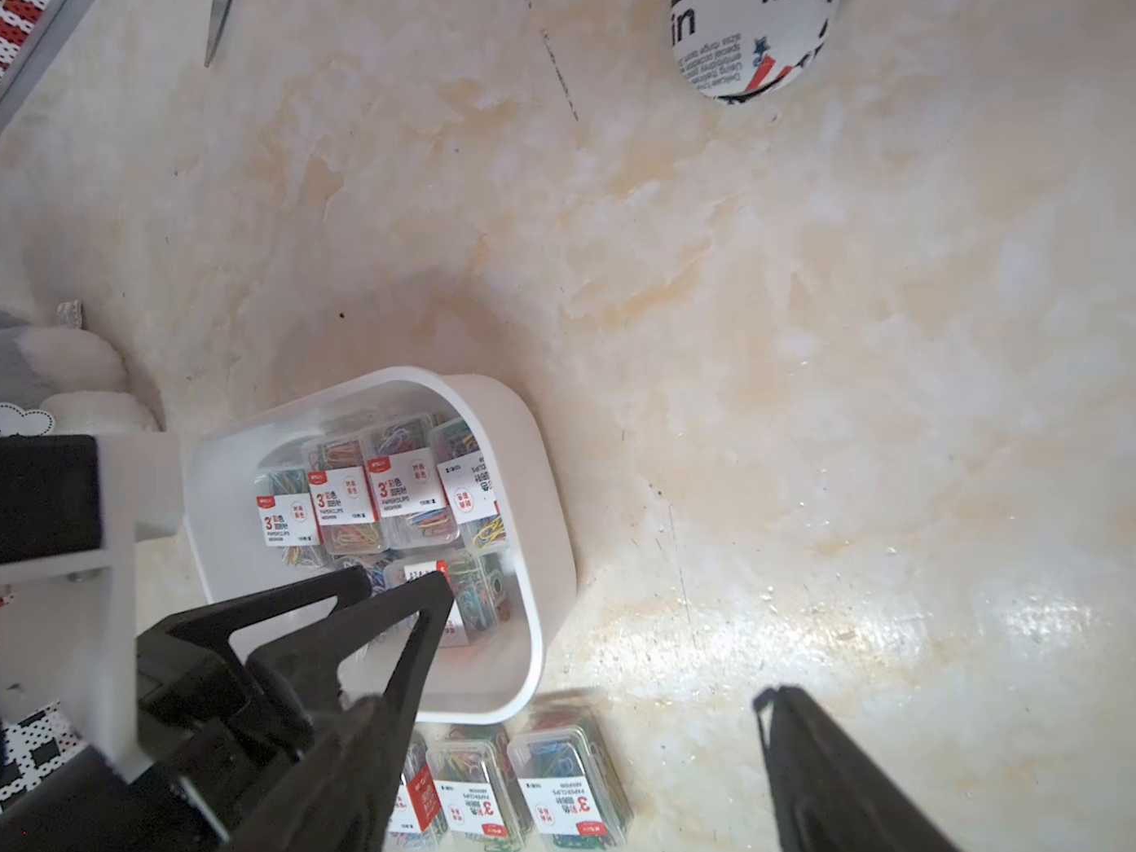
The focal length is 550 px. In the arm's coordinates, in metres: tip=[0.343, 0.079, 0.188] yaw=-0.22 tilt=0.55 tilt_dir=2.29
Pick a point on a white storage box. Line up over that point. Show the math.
White storage box: pixel (484, 696)
Spot straight below the gripper: (747, 490)
Gap right in the picture ≈ -0.115 m
Gap up in the picture ≈ -0.103 m
Picture right, in the arm's axes = (cos(yaw), sin(yaw)) = (cos(-0.22), sin(-0.22)) = (0.976, -0.218)
Picture up, in the arm's axes = (-sin(yaw), cos(yaw)) = (0.218, 0.976)
Move = gap right · picture right + gap up · picture up = -0.115 · (0.976, -0.218) + (-0.103) · (0.218, 0.976) = (-0.135, -0.075) m
New position = tip + move = (0.343, 0.079) + (-0.135, -0.075) = (0.208, 0.004) m
Length of the move = √((-0.135)² + (-0.075)²) = 0.154 m
Lined up before moving (within 0.02 m)? 0.154 ≥ 0.02, so no
